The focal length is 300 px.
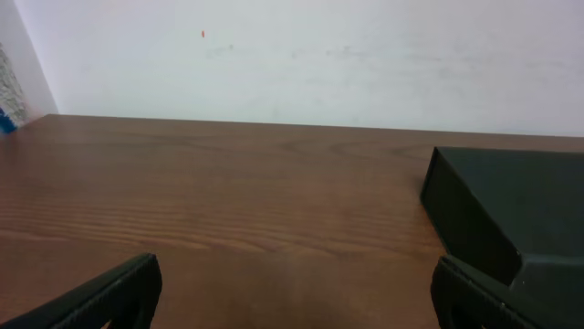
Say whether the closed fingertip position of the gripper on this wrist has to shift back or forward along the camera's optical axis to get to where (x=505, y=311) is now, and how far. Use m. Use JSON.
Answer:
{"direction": "back", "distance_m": 0.033}

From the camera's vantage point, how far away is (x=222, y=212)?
377 millimetres

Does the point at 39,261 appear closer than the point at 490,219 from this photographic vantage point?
No

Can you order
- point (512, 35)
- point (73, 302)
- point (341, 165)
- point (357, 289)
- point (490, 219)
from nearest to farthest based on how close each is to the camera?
point (73, 302), point (490, 219), point (357, 289), point (341, 165), point (512, 35)

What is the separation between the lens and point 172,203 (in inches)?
15.26

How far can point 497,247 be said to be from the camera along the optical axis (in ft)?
0.799

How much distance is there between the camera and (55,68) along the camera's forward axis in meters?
0.607

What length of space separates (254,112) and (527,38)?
21.20 inches

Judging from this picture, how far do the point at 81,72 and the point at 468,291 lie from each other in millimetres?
756

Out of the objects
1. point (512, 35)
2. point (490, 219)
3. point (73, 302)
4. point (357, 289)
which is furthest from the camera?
point (512, 35)

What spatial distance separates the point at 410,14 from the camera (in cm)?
52.7

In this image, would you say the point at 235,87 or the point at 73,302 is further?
the point at 235,87

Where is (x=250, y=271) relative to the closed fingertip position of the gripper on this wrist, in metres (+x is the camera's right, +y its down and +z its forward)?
(-0.045, 0.075, 0.205)

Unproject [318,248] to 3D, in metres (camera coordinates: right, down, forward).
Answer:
(0.026, 0.093, 0.332)

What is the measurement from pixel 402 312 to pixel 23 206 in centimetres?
45.9

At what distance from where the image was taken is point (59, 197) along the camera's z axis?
38.8 cm

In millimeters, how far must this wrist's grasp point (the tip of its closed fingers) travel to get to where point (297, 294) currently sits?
206

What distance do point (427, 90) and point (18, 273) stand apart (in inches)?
26.33

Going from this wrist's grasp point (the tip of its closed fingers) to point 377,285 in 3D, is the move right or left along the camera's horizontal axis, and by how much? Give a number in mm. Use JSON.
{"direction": "right", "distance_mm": 82}

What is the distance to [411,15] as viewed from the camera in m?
0.528

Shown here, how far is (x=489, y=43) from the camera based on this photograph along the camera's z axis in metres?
0.547

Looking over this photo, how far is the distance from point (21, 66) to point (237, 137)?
0.465m

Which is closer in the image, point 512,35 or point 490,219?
point 490,219

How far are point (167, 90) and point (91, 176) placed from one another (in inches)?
10.11

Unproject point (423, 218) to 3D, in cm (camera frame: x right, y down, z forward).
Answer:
(16.5, 6.9, 38.1)

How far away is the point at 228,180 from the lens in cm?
43.8

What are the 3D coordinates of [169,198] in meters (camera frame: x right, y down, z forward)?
(-0.169, 0.045, 0.397)
